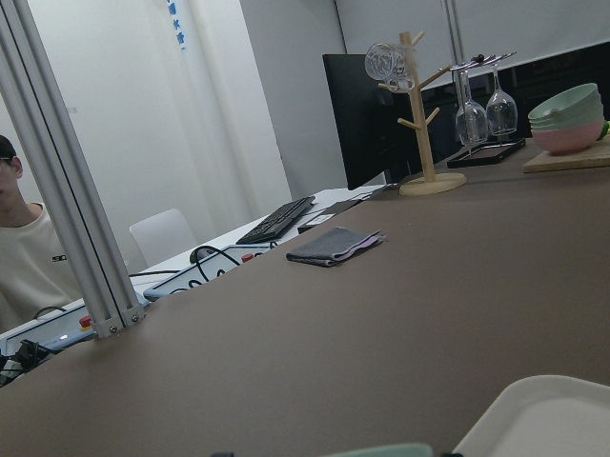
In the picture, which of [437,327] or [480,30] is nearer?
[437,327]

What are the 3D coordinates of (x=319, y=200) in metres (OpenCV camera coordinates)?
(0.054, -0.117, 1.686)

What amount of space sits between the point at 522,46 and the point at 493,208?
1.842 metres

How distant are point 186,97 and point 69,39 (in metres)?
0.678

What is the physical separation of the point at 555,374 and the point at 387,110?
0.995m

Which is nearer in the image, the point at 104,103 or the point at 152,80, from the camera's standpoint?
the point at 104,103

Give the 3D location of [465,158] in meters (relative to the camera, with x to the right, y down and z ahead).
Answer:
(0.422, -0.192, 1.170)

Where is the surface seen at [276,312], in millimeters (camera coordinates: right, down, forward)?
(-36, 103, 556)

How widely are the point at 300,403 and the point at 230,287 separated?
35.0 centimetres

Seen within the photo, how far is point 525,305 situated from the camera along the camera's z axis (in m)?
0.424

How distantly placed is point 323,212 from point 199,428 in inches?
34.36

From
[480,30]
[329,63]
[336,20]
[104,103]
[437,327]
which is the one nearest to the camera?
[437,327]

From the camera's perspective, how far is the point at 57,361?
1.903 feet

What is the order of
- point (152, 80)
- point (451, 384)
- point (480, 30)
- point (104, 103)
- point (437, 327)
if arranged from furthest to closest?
point (152, 80)
point (104, 103)
point (480, 30)
point (437, 327)
point (451, 384)

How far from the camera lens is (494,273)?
503mm

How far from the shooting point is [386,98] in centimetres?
121.8

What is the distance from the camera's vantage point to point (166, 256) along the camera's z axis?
2.298 m

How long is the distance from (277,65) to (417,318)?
2.353 meters

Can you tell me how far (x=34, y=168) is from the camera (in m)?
0.559

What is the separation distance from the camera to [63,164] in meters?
0.577

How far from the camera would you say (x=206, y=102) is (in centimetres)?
269.5

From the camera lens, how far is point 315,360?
424 mm
